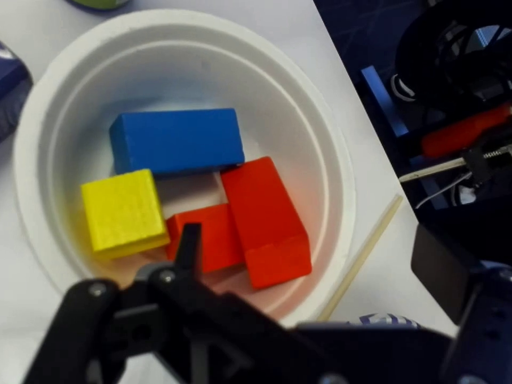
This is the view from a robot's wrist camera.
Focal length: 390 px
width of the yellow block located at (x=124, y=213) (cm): 3.1
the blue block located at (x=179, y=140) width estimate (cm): 3.1
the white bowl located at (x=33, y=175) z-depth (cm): 14.3
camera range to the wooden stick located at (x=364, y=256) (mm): 271
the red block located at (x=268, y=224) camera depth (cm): 18.2
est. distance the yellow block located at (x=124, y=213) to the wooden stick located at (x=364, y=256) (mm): 177
